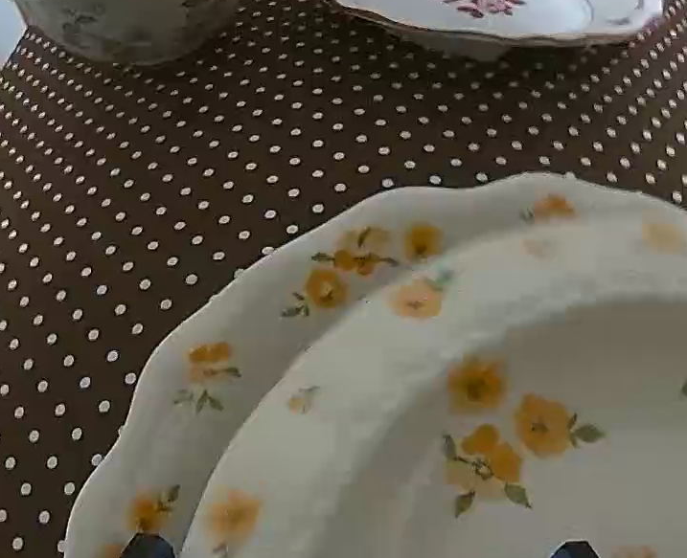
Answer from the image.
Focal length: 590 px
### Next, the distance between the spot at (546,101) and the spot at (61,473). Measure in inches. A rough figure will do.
I get 9in.

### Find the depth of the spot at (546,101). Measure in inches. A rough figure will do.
The camera is 9in from the spot at (546,101).

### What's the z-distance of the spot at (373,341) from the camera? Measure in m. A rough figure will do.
Estimated at 0.12m.

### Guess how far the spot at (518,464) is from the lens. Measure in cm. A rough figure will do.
About 12cm.

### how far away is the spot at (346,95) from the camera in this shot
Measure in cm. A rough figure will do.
Around 23cm.

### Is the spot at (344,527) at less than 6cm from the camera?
No

